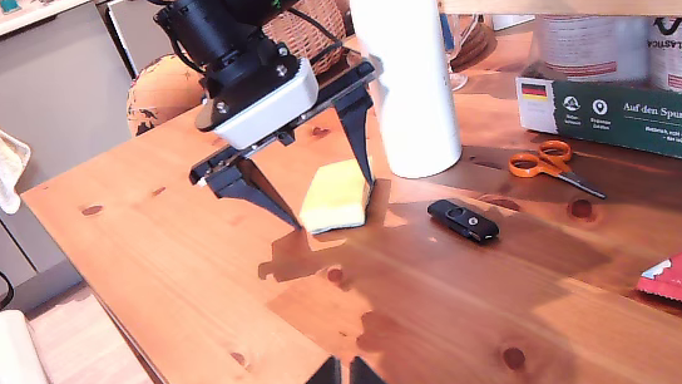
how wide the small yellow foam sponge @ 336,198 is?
60 mm.
